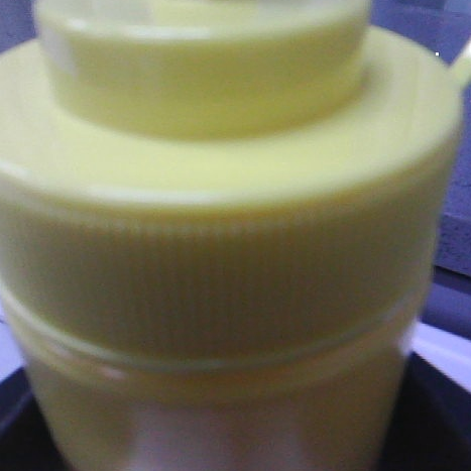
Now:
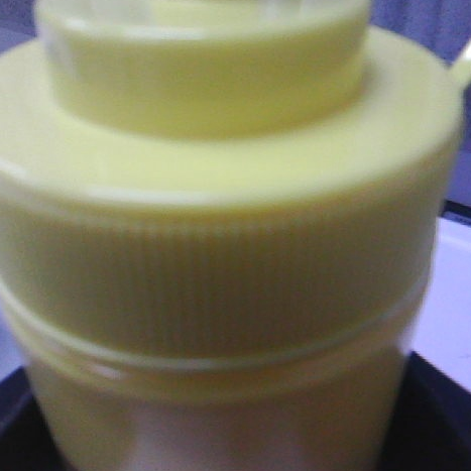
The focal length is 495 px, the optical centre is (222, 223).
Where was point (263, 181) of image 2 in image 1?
moved
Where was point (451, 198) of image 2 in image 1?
hidden
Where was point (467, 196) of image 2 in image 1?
hidden
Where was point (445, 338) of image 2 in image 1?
hidden
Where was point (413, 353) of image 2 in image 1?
on the gripper
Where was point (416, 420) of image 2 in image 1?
on the gripper
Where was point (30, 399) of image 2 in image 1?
on the gripper
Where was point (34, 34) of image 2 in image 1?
out of view
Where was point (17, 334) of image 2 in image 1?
on the gripper
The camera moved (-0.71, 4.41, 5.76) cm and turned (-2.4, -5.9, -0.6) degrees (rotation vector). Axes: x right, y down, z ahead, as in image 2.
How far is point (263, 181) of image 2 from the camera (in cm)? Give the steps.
Match in image 1: it moved, so can't triangulate
Depth ≈ 4.1 cm
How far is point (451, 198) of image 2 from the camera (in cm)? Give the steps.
Match in image 1: hidden, so can't triangulate
Depth ≈ 31.5 cm
